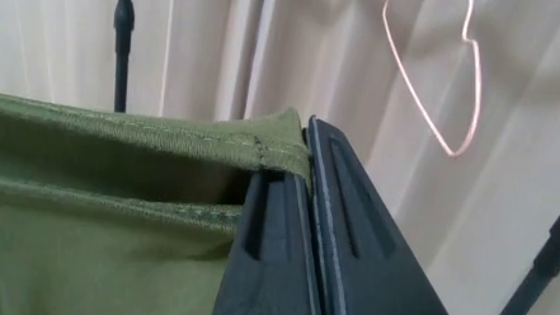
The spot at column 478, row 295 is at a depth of seventy-eight centimetres.
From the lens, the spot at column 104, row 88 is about one hundred centimetres away.
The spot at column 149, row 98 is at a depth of ninety-five centimetres.
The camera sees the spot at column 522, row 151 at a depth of sixty-four centimetres.
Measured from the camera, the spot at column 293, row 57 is seventy-five centimetres away.
